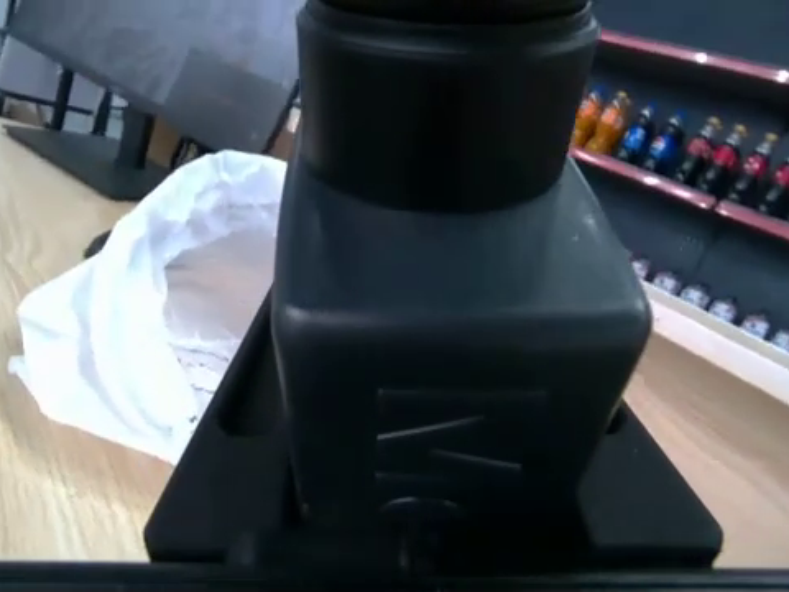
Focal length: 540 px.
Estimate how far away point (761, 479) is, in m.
0.410
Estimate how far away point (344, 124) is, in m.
0.059
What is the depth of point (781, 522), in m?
0.401
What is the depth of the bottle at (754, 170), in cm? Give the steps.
Real size ≈ 21.6 cm
Opposite edges: (739, 201), (773, 133)
Apparent size = √((773 - 739)² + (201 - 133)²) = 76 px
Depth = focal length × real size / apparent size = 540 × 21.6 / 76 = 153.5 cm
